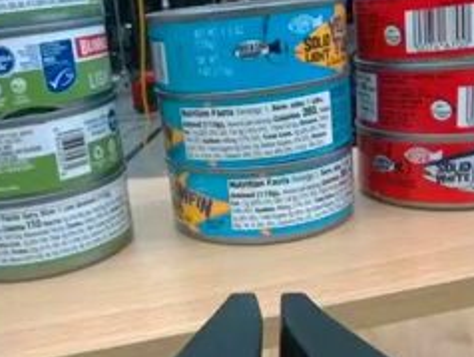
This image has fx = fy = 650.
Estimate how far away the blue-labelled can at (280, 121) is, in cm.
28.5
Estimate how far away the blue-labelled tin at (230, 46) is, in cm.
27.0
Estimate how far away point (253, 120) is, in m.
0.261
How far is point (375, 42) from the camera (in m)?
0.286
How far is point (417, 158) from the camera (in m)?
0.292
